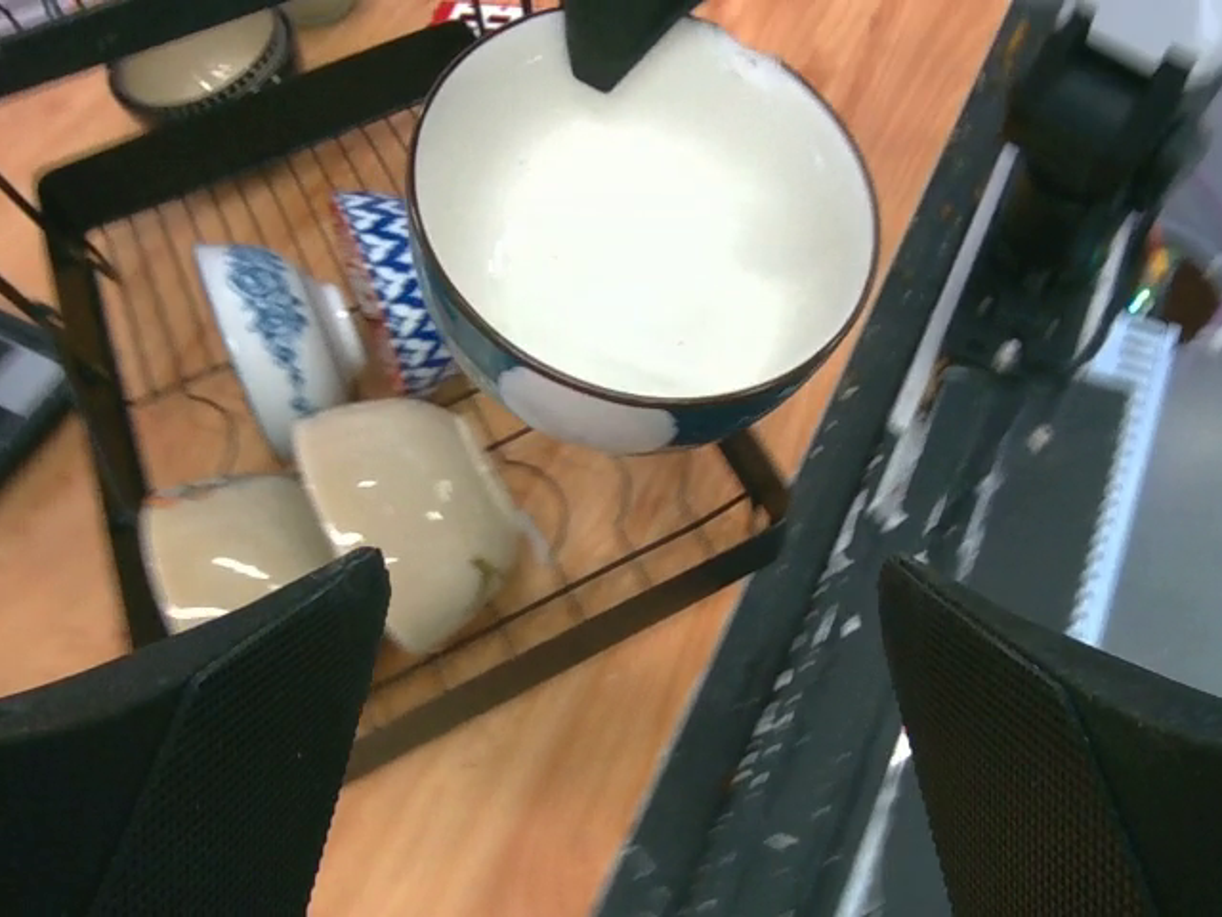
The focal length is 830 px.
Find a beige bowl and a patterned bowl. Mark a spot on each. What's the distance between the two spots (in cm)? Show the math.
Beige bowl: pixel (401, 482), depth ≈ 32.2 cm
Patterned bowl: pixel (644, 218), depth ≈ 23.8 cm
Gap across the image ≈ 12.2 cm
Depth gap = 32.2 - 23.8 = 8.4 cm
Distance = sqrt(gap across the image^2 + depth gap^2) = sqrt(12.2^2 + 8.4^2) = 14.8 cm
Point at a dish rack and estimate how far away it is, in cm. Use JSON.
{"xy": [655, 526], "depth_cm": 41.3}
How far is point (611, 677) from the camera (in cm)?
39.9
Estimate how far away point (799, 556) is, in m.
0.425
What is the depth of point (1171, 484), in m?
0.424
